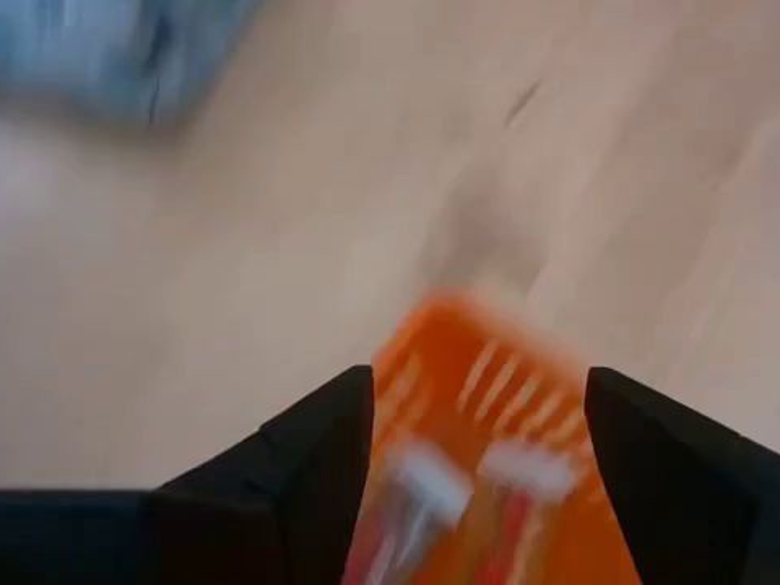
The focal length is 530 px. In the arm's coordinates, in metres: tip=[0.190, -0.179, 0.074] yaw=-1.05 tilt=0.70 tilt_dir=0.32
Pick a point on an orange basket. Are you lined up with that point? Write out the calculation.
Orange basket: pixel (480, 439)
Where the gripper would land if lowered vertically: (418, 428)
Gap right in the image ≈ 0.021 m
Gap up in the image ≈ -0.003 m
Image right, in the arm's axes = (cos(yaw), sin(yaw)) = (cos(-1.05), sin(-1.05)) = (0.498, -0.867)
Image up, in the arm's axes = (-sin(yaw), cos(yaw)) = (0.867, 0.498)
Move = gap right × image right + gap up × image up = 0.021 × (0.498, -0.867) + (-0.003) × (0.867, 0.498) = (0.008, -0.020) m
Goal = tip + move = (0.190, -0.179) + (0.008, -0.020) = (0.198, -0.199) m
Length of the move = √(0.008² + (-0.020)²) = 0.022 m
Lined up (within 0.02 m)? 0.022 ≥ 0.02, so no
